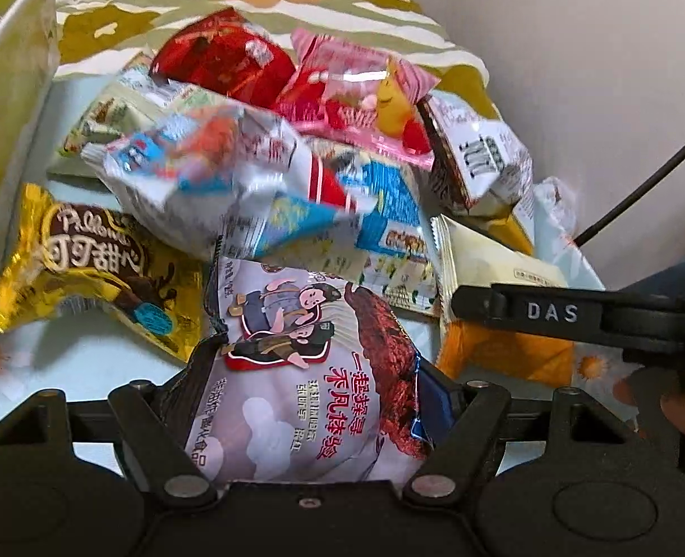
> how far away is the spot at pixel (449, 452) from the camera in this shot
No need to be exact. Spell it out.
Seventy-three millimetres.
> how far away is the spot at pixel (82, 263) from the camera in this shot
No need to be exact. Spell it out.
One hundred sixty millimetres.
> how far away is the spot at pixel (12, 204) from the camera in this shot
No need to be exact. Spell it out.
Two hundred nine millimetres.
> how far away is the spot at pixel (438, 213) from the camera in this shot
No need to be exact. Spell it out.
Two hundred sixty-eight millimetres.
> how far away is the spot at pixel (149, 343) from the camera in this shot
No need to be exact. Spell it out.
Two hundred ten millimetres.
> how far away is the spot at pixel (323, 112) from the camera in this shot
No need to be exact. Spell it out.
Two hundred forty-four millimetres.
